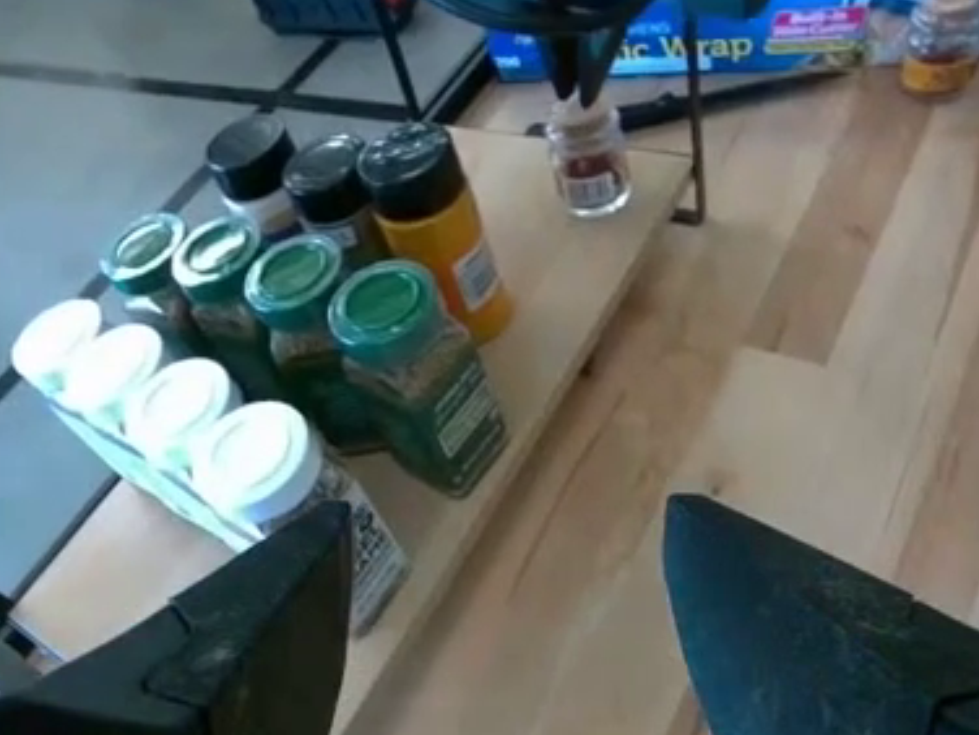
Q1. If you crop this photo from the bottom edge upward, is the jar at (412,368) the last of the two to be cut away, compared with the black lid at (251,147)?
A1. no

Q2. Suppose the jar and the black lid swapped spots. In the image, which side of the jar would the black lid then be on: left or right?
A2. right

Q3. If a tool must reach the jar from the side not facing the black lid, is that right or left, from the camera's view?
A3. right

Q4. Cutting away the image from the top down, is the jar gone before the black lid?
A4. no

